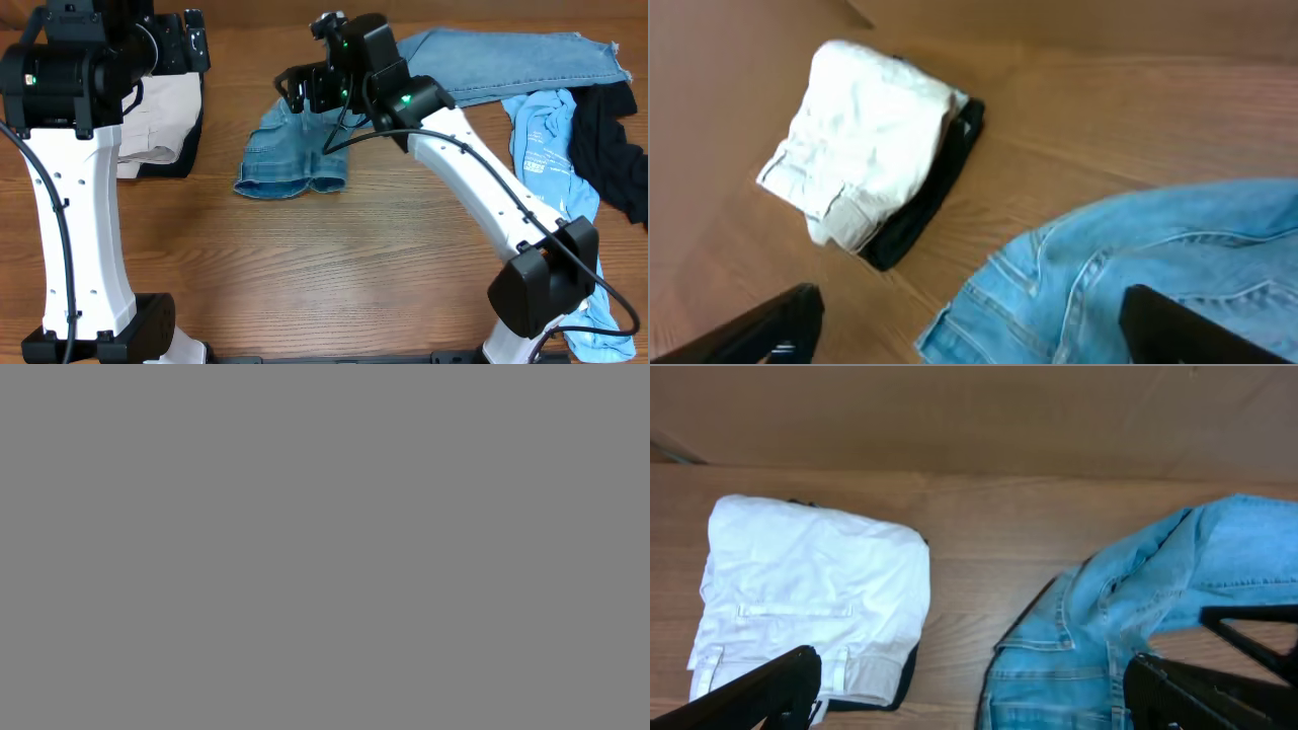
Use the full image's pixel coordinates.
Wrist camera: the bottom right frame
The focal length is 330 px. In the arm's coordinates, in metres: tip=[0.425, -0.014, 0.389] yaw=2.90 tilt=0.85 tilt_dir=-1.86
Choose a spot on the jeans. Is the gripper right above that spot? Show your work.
Jeans: pixel (1126, 639)
Going straight down, the gripper lands at: (956, 682)
Gap right in the picture ≈ 0.214 m
Gap up in the picture ≈ 0.051 m
Picture right, in the arm's axes = (cos(yaw), sin(yaw)) = (cos(2.90), sin(2.90)) = (-0.971, 0.239)
Picture up, in the arm's axes = (-sin(yaw), cos(yaw)) = (-0.239, -0.971)
Move = gap right · picture right + gap up · picture up = 0.214 · (-0.971, 0.239) + 0.051 · (-0.239, -0.971) = (-0.220, 0.002) m
Goal = tip + move = (0.425, -0.014) + (-0.220, 0.002) = (0.205, -0.012) m
Length of the move = √((-0.220)² + 0.002²) = 0.220 m
Lined up (within 0.02 m)? 0.220 ≥ 0.02, so no
